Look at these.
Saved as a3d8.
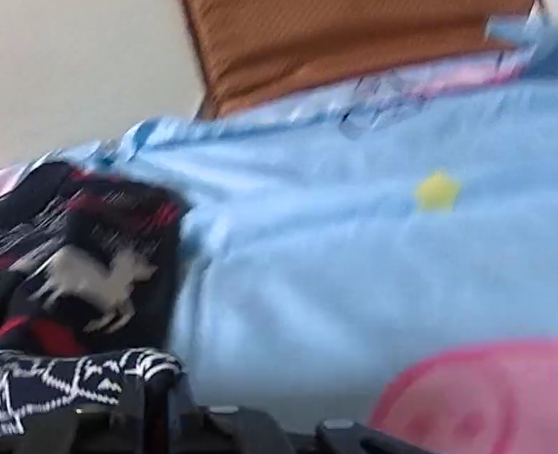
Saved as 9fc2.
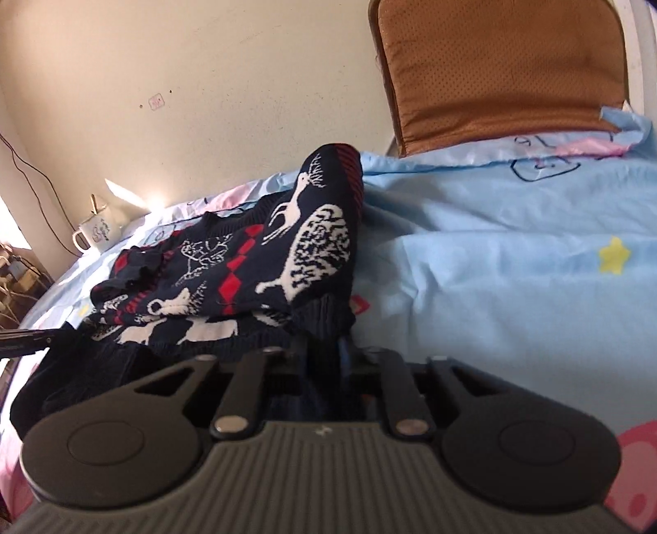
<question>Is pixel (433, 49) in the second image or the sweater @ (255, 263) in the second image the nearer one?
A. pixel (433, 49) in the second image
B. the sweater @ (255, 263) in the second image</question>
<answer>B</answer>
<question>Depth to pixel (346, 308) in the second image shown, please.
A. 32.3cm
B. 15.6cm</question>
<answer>B</answer>
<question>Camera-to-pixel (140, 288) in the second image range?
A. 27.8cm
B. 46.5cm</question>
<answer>A</answer>
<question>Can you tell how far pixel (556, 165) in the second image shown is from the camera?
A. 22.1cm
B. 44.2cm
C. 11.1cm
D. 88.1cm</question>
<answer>A</answer>
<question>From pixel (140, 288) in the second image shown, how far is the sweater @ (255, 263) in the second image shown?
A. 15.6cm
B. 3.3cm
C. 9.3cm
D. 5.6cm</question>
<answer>A</answer>
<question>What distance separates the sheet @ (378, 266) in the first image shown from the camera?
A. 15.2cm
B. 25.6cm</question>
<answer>B</answer>
